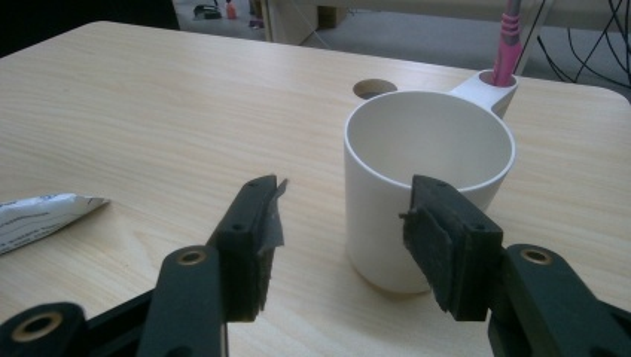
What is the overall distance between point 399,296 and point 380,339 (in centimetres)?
2.9

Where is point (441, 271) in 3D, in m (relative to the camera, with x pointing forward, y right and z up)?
(0.079, 0.031, -0.023)

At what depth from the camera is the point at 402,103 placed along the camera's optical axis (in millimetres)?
177

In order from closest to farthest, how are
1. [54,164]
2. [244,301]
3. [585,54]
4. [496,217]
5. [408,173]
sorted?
1. [244,301]
2. [408,173]
3. [496,217]
4. [54,164]
5. [585,54]

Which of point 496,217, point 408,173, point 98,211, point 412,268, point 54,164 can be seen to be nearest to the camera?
point 412,268

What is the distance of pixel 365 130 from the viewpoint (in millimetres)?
176

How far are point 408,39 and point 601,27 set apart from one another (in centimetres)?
96.0

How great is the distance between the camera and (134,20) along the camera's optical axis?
4.353 feet

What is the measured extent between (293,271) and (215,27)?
7.784 feet

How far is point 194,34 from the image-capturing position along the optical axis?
50.9 cm

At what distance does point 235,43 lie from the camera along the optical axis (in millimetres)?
477

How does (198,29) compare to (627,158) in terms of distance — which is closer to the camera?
(627,158)

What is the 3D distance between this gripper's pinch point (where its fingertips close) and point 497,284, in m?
0.055

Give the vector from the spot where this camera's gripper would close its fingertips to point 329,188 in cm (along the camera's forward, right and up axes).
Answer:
(14.8, 0.3, -0.1)

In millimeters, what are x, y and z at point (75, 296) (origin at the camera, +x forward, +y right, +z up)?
(204, -153, -75)

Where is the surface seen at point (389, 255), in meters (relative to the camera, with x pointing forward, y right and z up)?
(0.165, 0.038, -0.039)

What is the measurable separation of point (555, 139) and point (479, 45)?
1.869 metres

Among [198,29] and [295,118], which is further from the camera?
[198,29]

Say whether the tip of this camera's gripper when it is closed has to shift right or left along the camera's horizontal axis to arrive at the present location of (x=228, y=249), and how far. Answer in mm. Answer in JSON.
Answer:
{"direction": "left", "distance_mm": 28}

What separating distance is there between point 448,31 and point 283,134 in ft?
6.826

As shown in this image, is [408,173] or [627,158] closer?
[408,173]

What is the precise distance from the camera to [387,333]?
18.0cm

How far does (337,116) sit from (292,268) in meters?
0.175

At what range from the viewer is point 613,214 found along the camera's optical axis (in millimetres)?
229

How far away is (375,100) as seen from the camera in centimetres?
17.0

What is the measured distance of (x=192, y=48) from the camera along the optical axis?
47.5cm

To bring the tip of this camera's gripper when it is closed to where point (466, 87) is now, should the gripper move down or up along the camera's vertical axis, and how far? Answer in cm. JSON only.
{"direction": "up", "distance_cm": 5.7}
